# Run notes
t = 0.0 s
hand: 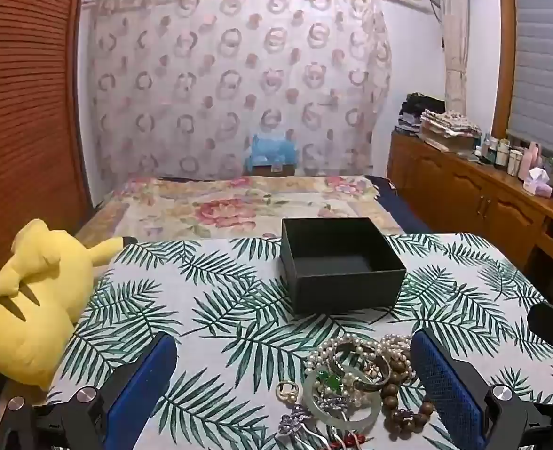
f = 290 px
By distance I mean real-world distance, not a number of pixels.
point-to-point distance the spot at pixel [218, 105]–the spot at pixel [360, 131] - 111 cm
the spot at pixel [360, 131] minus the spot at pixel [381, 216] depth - 92 cm
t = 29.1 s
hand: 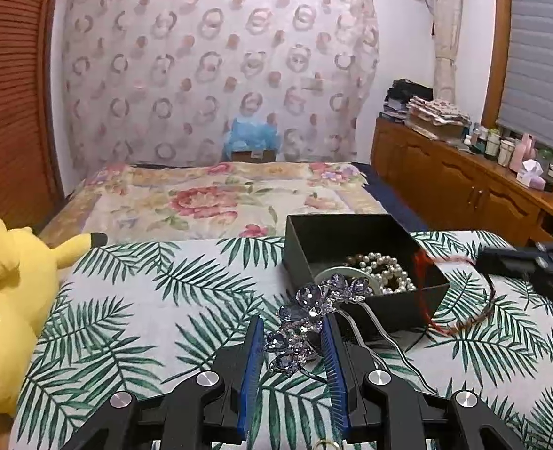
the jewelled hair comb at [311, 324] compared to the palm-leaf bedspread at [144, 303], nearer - the jewelled hair comb
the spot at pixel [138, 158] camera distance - 193 cm
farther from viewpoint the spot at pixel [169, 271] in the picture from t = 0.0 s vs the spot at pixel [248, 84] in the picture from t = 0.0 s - the spot at pixel [248, 84] in the picture from t = 0.0 s
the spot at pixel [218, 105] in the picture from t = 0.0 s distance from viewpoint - 197 cm
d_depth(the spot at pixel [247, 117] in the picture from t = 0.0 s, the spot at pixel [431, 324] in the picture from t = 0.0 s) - 175 cm
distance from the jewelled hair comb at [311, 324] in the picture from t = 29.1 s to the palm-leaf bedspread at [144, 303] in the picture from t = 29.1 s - 20 cm
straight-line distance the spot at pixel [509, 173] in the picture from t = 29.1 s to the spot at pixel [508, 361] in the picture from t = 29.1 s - 143 cm
